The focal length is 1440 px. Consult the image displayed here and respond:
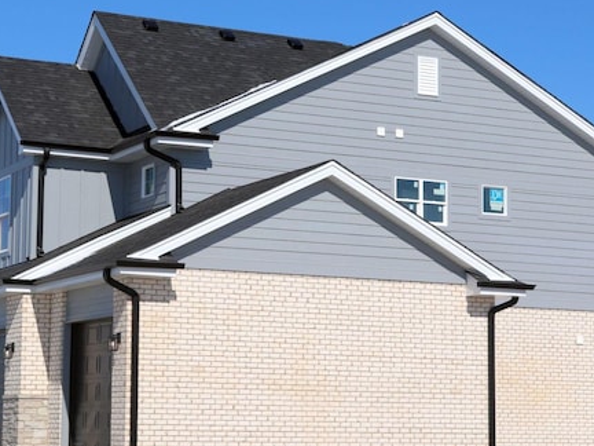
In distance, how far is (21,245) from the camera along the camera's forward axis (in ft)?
103

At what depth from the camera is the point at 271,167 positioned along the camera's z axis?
30.0 m

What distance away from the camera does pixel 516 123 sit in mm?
32543

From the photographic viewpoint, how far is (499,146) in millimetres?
32318

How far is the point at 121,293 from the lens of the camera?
24.8 meters

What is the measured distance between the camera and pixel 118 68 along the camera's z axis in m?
32.7

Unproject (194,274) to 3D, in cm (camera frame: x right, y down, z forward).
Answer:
(-178, 89, 2498)

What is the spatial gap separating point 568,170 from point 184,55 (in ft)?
30.2

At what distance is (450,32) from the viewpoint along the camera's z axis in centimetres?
3165

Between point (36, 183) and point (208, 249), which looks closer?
point (208, 249)

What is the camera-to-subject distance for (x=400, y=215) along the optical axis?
1047 inches

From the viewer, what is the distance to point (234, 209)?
25.1 metres

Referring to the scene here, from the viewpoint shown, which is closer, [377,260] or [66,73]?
[377,260]

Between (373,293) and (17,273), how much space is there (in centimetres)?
706

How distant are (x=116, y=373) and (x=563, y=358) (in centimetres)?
1146

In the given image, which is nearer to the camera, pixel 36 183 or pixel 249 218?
pixel 249 218

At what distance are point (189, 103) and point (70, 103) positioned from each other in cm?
320

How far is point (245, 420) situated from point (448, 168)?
9014 mm

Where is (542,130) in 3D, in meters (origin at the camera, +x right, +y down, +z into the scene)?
(5.57, -2.11, 32.80)

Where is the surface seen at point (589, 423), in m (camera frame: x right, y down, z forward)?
(6.48, 4.44, 32.08)

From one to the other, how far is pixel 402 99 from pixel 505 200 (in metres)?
3.30
